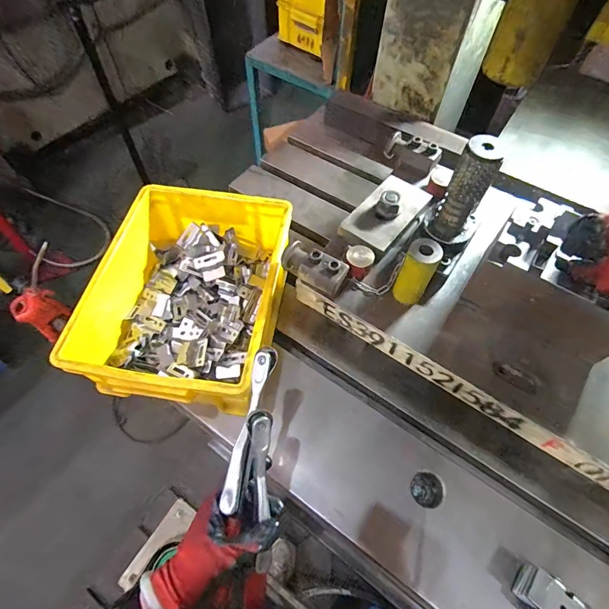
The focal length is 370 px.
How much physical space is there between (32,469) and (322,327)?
1.519 metres

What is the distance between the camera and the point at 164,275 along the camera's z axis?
0.664 meters

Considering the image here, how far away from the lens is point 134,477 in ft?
5.176

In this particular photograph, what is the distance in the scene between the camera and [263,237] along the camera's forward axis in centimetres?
66.9

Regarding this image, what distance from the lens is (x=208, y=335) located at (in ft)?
1.926

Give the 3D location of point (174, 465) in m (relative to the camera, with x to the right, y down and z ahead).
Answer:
(-0.569, 0.702, 1.623)

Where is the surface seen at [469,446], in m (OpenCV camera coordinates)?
(0.250, 0.215, 0.562)

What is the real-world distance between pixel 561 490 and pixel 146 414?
1524mm

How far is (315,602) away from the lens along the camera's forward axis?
3.777 ft

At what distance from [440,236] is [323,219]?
1.082 feet

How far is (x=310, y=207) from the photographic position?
0.798 metres

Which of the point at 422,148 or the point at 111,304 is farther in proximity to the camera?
the point at 422,148

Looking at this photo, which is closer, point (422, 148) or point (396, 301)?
point (396, 301)

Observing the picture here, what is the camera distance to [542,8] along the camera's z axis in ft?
0.744

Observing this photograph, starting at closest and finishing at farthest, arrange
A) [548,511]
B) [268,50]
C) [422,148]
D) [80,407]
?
[548,511] < [422,148] < [268,50] < [80,407]

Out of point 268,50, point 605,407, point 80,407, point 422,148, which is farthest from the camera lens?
point 80,407

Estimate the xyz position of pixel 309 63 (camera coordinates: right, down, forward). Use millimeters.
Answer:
(20, -869, 1337)

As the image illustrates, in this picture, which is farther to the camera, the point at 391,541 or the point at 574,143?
the point at 574,143

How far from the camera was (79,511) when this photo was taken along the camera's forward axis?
1481 mm

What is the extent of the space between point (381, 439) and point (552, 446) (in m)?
0.219

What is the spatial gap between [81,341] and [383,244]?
449 millimetres

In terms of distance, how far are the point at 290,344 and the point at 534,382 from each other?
381 mm

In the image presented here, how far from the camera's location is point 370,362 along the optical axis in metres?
0.624
